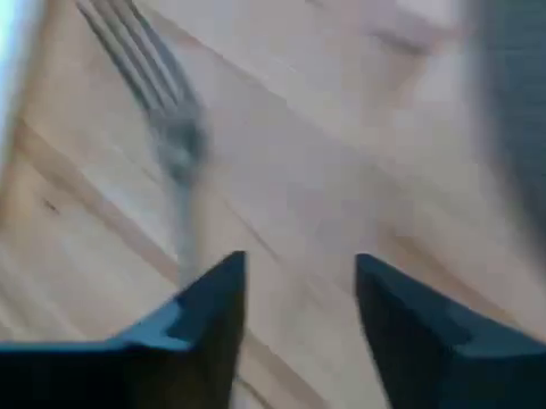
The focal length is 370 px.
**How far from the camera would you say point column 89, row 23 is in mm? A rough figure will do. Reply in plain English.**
Seen from the camera, point column 89, row 23 lies at a depth of 166 millimeters.

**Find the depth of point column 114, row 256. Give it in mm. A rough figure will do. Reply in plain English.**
The distance from the camera to point column 114, row 256 is 186 millimeters.

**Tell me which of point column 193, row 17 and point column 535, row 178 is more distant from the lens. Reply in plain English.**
Depth comparison of point column 193, row 17 and point column 535, row 178: the farther is point column 193, row 17.

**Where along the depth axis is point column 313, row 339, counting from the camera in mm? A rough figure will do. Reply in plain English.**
The photo places point column 313, row 339 at a depth of 144 millimeters.

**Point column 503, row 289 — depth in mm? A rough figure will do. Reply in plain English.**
The photo places point column 503, row 289 at a depth of 113 millimeters.

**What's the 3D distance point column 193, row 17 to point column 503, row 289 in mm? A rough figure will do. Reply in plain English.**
The actual distance between point column 193, row 17 and point column 503, row 289 is close to 145 millimeters.

